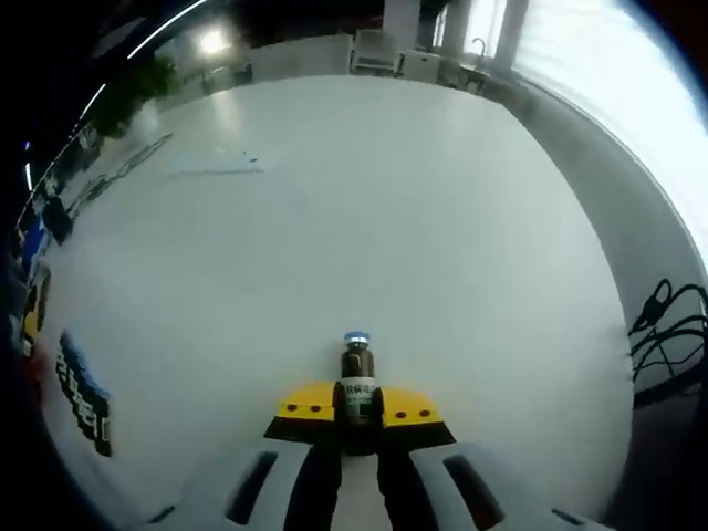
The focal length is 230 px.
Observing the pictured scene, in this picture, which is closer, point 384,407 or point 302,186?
point 384,407

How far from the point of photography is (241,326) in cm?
14.0

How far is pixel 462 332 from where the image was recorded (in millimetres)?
143

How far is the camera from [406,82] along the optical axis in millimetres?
537

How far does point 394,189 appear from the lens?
218 mm

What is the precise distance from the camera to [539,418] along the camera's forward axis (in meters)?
0.106

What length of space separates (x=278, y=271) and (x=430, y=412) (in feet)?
0.447

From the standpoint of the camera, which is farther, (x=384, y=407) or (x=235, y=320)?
(x=235, y=320)

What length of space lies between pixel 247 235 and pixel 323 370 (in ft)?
0.429

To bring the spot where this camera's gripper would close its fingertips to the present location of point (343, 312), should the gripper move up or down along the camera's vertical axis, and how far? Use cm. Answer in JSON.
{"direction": "up", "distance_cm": 3.0}

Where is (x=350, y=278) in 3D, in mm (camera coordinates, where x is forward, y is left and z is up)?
(163, 11, -4)

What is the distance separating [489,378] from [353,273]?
119 millimetres

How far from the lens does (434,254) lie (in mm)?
176

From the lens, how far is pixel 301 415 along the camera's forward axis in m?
0.075

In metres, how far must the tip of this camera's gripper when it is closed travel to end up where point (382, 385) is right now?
0.010

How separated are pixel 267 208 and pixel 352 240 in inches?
3.61

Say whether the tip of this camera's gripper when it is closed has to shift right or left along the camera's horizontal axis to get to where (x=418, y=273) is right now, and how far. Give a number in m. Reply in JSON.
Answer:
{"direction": "right", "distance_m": 0.027}

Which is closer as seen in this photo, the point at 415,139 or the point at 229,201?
the point at 229,201

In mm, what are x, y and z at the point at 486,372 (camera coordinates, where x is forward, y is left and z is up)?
(128, -78, -64)

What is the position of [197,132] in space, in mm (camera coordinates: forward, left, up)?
(346, 373, 313)

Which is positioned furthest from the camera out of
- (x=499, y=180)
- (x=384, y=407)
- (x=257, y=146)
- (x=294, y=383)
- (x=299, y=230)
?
(x=257, y=146)

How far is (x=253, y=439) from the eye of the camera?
0.101m

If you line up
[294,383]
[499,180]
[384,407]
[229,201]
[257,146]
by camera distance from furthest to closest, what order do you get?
[257,146] > [499,180] > [229,201] > [294,383] > [384,407]

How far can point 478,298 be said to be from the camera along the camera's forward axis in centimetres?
15.7

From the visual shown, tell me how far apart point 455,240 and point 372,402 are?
14.3cm

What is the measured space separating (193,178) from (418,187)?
0.973 ft

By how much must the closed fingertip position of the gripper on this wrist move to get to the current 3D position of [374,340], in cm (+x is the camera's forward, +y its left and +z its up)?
(1.2, 0.6, 1.4)
